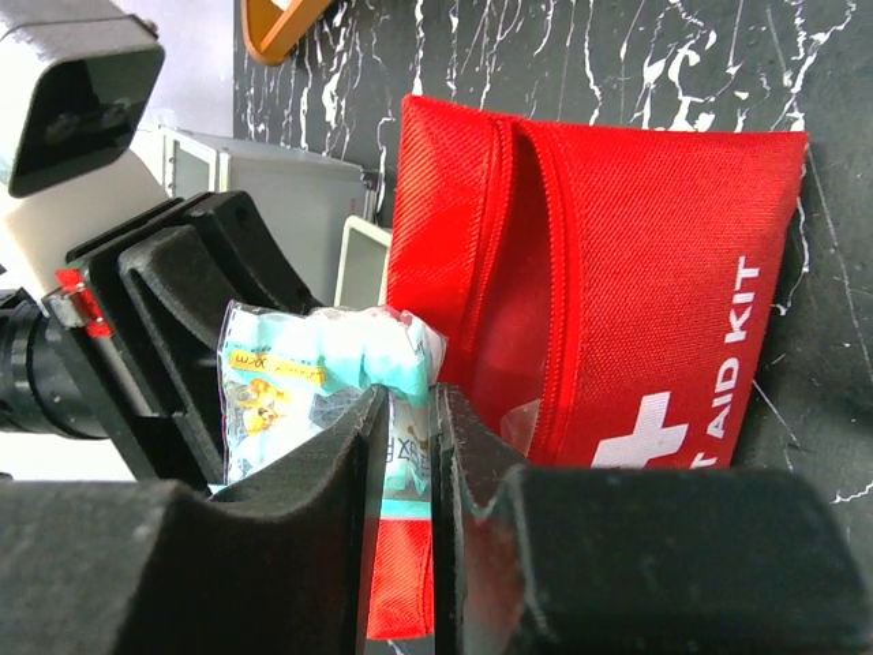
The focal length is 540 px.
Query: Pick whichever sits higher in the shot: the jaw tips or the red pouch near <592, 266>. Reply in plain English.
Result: In the shot, the red pouch near <592, 266> appears higher than the jaw tips.
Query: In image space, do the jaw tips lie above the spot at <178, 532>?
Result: Yes.
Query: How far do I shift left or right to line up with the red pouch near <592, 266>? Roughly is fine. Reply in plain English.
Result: It's 0.05 metres to the right.
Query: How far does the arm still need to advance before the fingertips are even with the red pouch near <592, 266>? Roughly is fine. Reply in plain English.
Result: 0.02 metres along the approach axis.
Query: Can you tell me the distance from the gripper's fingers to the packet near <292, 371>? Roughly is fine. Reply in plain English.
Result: About 0.03 metres straight-line.
